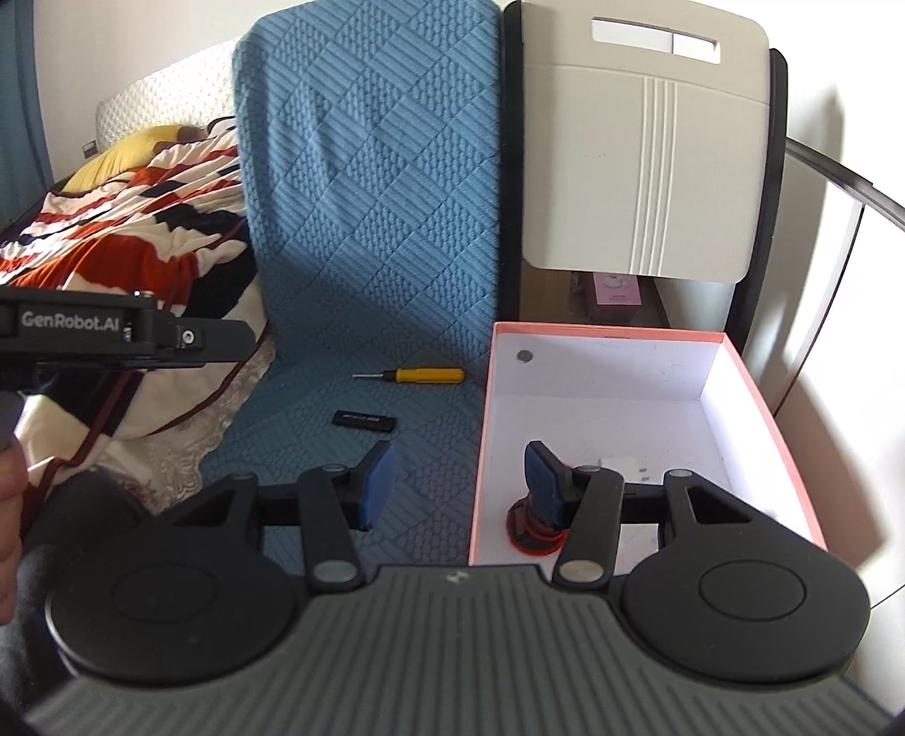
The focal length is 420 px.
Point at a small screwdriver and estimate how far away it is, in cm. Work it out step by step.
Location: (403, 374)
Opposite edges: (352, 375), (465, 375)
Apparent size = 465 - 352 = 113 px
Real size: about 16.2 cm
Depth = focal length * real size / apparent size = 420 * 16.2 / 113 = 60.2 cm
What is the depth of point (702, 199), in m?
0.397
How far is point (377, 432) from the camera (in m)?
0.505
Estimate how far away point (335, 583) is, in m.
0.052
